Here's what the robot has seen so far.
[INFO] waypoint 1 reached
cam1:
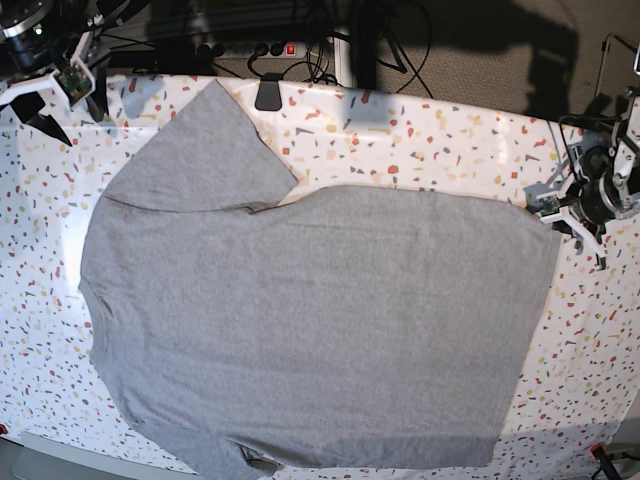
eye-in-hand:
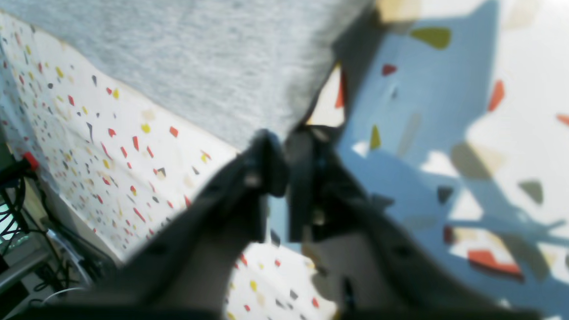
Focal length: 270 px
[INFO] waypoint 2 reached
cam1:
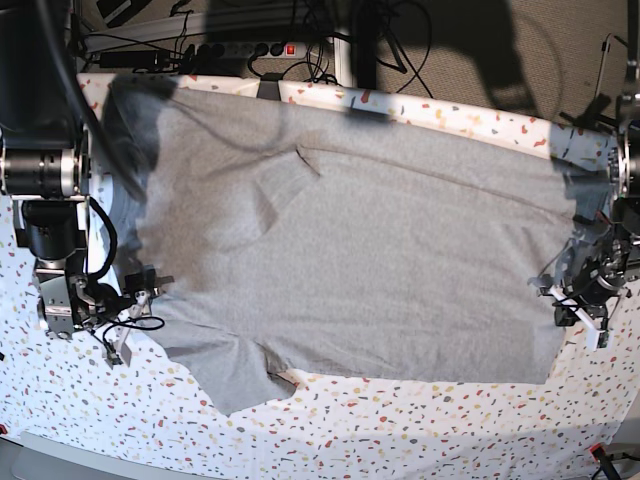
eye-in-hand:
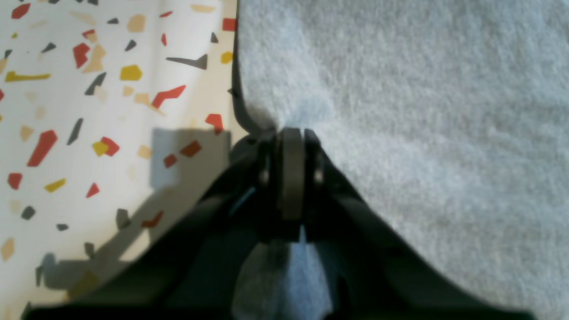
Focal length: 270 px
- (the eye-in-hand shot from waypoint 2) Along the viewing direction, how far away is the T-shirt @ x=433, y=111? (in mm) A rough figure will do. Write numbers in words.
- one hundred forty-two millimetres
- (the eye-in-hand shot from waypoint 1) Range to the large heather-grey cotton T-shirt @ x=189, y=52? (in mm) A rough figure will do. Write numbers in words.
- one hundred twenty-seven millimetres
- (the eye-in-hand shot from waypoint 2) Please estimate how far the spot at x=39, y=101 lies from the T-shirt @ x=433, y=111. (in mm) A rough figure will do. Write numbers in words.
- two hundred fourteen millimetres
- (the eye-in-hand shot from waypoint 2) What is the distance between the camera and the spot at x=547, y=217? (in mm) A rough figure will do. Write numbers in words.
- one hundred twenty-five millimetres
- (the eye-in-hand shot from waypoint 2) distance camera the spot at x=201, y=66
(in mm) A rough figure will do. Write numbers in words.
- one hundred fifty-four millimetres
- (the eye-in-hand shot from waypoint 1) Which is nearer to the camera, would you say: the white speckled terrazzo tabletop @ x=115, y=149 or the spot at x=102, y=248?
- the white speckled terrazzo tabletop @ x=115, y=149
